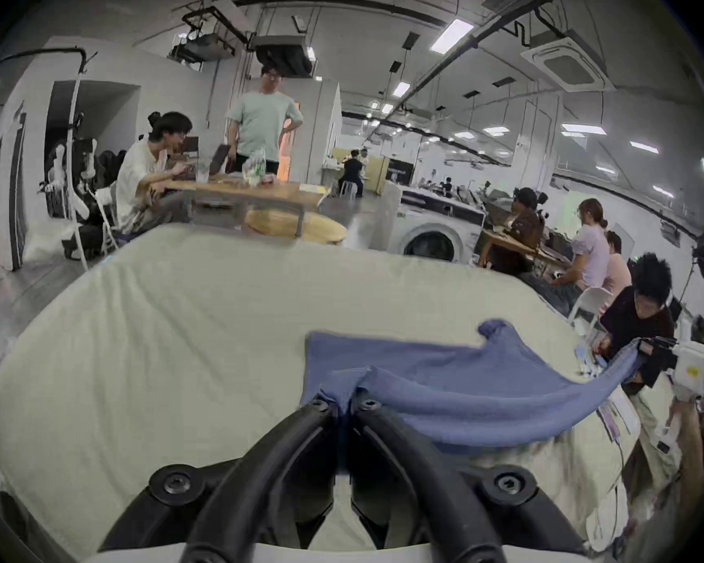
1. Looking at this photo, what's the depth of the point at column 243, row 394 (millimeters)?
301
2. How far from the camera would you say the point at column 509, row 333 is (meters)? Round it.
0.56
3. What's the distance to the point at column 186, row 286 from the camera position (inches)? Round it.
19
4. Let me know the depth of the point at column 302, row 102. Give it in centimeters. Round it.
457
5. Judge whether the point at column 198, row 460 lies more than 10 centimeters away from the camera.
Yes
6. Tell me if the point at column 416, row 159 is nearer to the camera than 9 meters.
Yes
